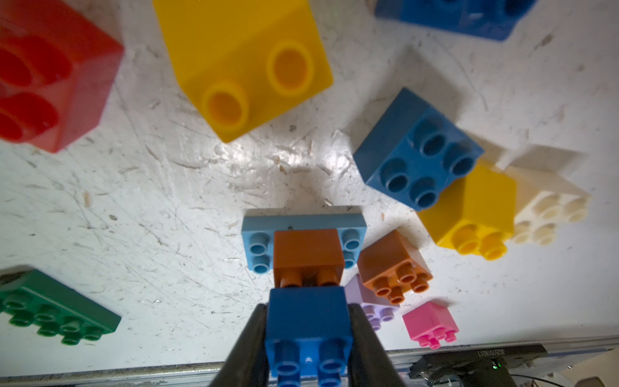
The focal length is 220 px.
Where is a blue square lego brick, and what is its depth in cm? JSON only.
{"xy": [416, 152], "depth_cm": 7.3}
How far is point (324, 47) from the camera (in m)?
0.07
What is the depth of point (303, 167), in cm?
9.6
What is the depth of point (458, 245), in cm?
8.7
